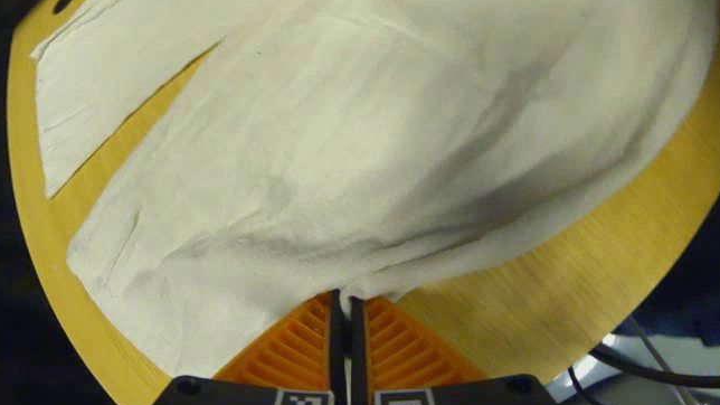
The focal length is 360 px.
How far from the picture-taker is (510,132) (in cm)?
15.5

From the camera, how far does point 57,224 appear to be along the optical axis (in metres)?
0.215

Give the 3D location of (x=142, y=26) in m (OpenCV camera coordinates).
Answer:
(-0.173, -0.150, 0.210)

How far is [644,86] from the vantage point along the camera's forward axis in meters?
0.141

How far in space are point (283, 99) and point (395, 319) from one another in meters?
0.135

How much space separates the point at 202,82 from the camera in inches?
7.56

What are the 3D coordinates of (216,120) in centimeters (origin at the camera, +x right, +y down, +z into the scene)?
(-8.2, -5.1, 18.7)

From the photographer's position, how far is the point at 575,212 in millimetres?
146

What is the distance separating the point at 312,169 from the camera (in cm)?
17.3

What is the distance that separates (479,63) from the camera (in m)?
0.162

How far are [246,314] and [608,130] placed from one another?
208 mm

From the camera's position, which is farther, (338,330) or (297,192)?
(297,192)

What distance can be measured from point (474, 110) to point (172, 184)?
0.563 ft

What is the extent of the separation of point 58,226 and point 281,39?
9.56 inches

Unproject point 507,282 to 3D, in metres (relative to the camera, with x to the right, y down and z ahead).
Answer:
(0.067, 0.044, 0.152)

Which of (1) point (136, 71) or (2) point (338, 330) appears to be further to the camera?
(1) point (136, 71)

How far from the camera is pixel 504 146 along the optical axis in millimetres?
155

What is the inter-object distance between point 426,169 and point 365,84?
2.31 inches

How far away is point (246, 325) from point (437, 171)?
4.98 inches

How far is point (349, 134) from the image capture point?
0.171 metres
